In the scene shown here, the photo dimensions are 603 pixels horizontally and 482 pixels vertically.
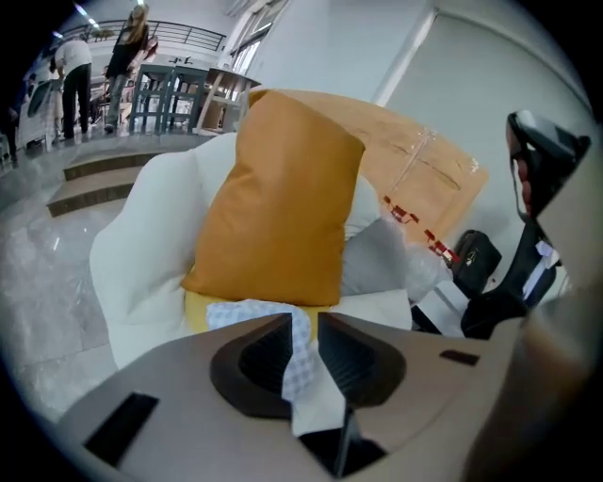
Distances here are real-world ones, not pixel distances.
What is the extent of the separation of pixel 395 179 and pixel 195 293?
104.4cm

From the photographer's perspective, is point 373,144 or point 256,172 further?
point 373,144

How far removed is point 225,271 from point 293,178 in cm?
21.3

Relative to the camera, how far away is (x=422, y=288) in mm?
520

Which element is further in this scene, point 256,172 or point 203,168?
point 203,168

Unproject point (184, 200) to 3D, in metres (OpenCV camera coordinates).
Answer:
(-0.285, -0.099, 0.275)

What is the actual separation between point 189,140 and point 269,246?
1702 millimetres

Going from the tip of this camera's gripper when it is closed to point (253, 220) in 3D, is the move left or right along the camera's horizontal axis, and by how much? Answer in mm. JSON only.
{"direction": "left", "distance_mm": 92}

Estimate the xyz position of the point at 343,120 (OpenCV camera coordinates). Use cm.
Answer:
(28.9, -85.9, 81.5)

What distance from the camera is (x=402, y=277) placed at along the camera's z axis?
41.3 centimetres

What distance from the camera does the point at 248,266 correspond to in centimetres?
24.1

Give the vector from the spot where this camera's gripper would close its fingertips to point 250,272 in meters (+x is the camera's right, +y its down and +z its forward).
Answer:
(-0.103, 0.004, 0.134)

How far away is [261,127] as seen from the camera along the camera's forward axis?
9.61 inches

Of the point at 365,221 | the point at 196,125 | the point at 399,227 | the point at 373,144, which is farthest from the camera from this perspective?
the point at 196,125

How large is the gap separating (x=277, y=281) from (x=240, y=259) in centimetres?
8.2

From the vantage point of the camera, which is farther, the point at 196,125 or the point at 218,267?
the point at 196,125

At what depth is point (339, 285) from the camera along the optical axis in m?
0.384

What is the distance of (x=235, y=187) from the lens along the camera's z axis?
9.43 inches

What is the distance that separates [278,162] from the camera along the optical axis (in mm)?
247

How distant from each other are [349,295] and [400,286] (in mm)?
183

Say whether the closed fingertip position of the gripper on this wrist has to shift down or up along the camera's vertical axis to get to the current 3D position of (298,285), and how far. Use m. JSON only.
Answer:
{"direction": "down", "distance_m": 0.041}

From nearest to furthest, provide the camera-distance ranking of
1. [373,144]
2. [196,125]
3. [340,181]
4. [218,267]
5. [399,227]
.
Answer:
[218,267] → [340,181] → [399,227] → [373,144] → [196,125]

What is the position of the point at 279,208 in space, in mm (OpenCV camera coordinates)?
(-42, -58, 246)

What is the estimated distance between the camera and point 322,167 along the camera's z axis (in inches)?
10.62

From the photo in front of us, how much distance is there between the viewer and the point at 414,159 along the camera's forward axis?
63.3 cm

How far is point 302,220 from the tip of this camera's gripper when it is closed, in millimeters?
181

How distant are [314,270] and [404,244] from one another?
1.346ft
